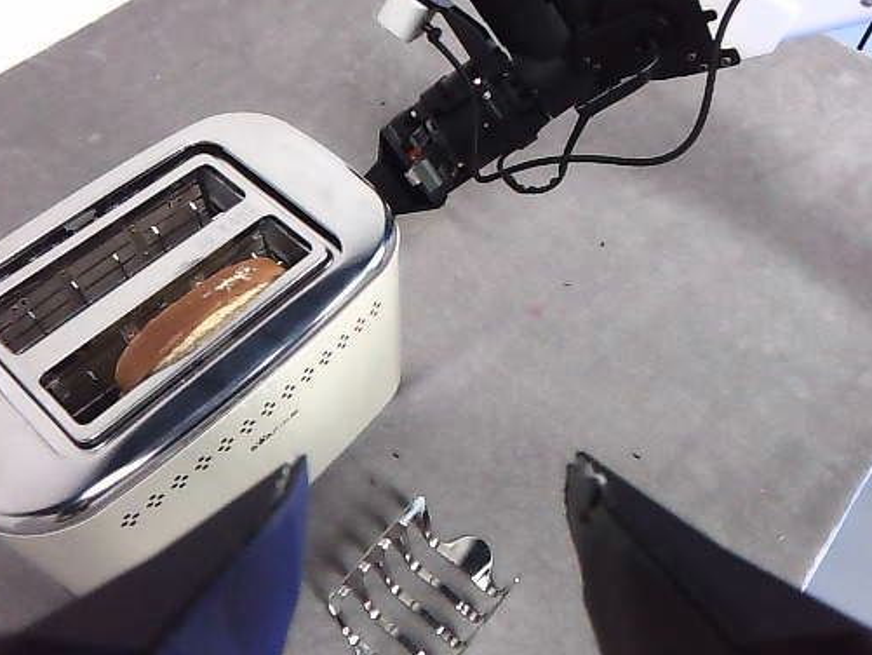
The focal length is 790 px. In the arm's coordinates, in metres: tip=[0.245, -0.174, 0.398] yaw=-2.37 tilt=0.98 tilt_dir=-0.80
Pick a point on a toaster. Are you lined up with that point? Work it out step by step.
Toaster: pixel (2, 399)
Where the gripper would land if lowered straight down: below the image
Offset right in the image ≈ -0.200 m
Offset up in the image ≈ 0.136 m
Image right, in the arm's axes = (cos(yaw), sin(yaw)) = (cos(-2.37), sin(-2.37)) = (-0.717, -0.697)
Image up, in the arm's axes = (-sin(yaw), cos(yaw)) = (0.697, -0.717)
Move = offset right · image right + offset up · image up = -0.200 · (-0.717, -0.697) + 0.136 · (0.697, -0.717) = (0.238, 0.042) m
Target = tip + move = (0.245, -0.174) + (0.238, 0.042) = (0.483, -0.132) m
Distance to move = √(0.238² + 0.042²) = 0.242 m
Lined up (within 0.02 m)? 0.242 ≥ 0.02, so no
